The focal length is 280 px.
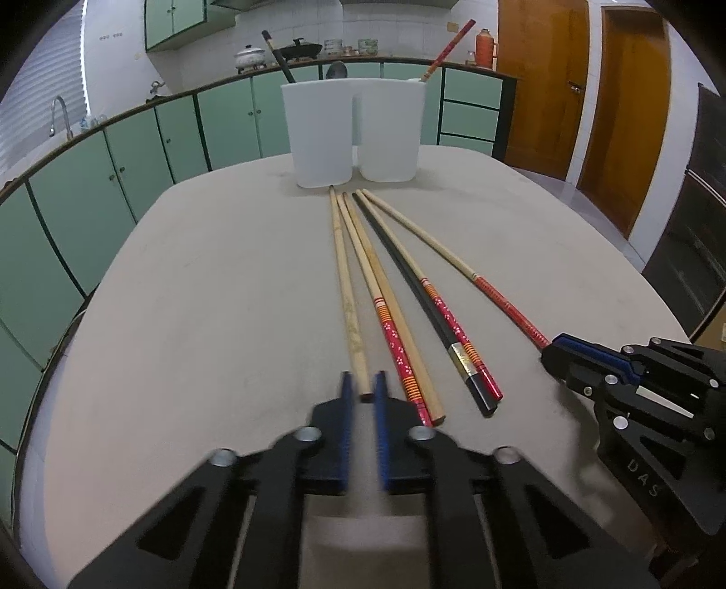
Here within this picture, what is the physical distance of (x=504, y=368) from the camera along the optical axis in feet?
0.447

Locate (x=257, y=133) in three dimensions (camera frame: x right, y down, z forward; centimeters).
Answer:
(-70.7, -118.6, 151.1)

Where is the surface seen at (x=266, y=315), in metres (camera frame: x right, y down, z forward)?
(-0.059, 0.004, 0.163)

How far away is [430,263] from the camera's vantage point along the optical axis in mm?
196

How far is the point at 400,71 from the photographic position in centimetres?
115.3

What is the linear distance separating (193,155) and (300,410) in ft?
6.893

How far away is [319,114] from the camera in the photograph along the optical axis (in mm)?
222

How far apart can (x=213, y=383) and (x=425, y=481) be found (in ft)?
0.387

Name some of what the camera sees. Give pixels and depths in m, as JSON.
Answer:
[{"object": "plain bamboo chopstick", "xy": [346, 290], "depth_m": 0.174}]

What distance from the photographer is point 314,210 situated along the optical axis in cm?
25.1

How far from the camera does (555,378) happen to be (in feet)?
0.422

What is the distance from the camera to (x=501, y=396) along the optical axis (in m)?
0.120

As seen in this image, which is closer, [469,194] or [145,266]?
[145,266]

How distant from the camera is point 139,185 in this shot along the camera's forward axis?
1.028m

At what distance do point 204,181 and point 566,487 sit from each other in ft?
1.677

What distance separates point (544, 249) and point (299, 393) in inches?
9.39

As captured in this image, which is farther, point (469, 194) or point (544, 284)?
point (469, 194)

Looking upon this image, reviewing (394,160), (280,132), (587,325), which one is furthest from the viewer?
(280,132)
